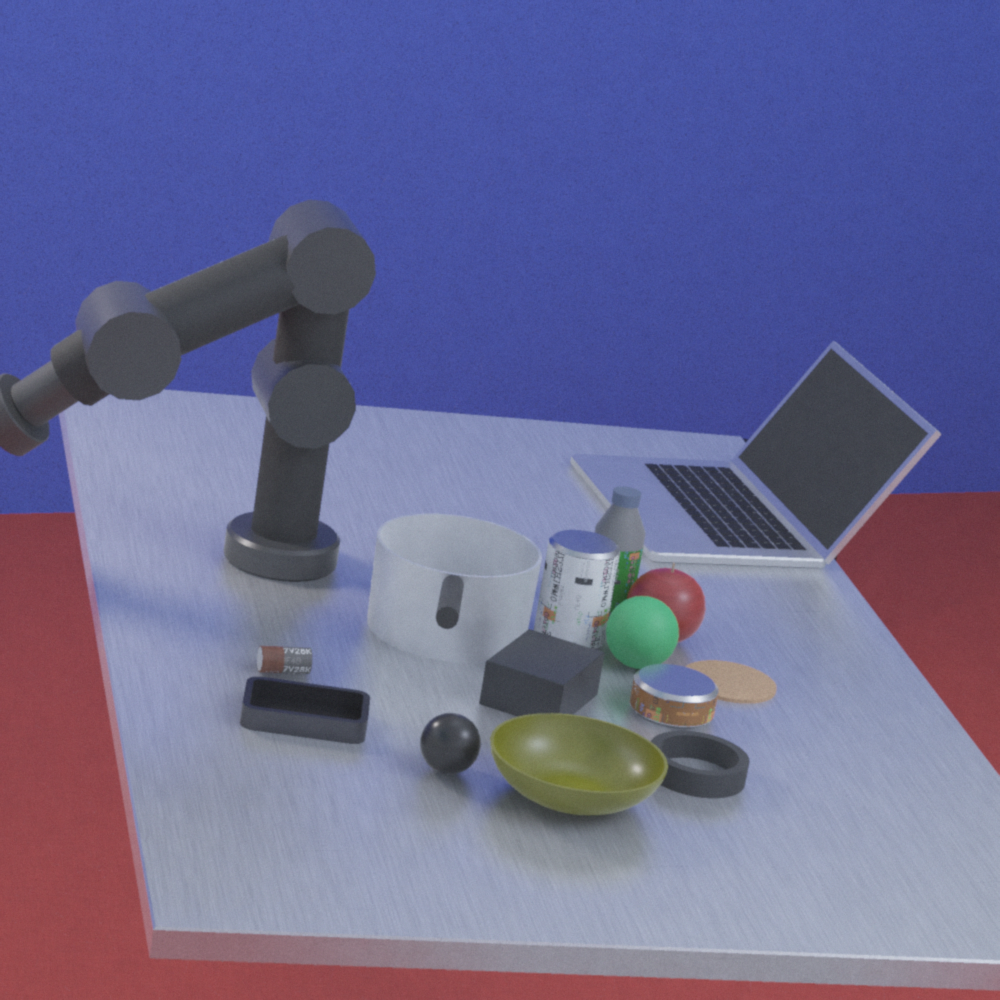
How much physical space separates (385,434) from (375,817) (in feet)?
3.425

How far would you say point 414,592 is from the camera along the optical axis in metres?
3.020

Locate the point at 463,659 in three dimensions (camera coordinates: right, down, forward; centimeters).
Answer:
(-3.7, 16.0, 303.8)

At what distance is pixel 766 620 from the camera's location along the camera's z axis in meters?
3.275

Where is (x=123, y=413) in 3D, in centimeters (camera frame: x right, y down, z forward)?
(-44.7, -10.3, 358.8)

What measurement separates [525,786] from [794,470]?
99.2 centimetres

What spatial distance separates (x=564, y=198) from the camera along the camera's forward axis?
5.624 m

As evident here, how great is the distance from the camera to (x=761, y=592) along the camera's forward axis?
3.352m

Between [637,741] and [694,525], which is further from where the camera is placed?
[694,525]

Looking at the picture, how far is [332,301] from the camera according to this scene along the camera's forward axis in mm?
3075

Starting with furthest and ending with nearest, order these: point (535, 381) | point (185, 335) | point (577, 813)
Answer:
point (535, 381) > point (185, 335) > point (577, 813)

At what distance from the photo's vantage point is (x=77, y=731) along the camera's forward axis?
15.035 ft

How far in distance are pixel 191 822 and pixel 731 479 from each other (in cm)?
121.4

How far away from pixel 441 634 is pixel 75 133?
2363 millimetres

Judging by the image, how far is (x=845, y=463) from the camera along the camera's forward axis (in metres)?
3.527

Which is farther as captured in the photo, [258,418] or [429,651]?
[258,418]

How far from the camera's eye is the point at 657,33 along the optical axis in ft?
18.300
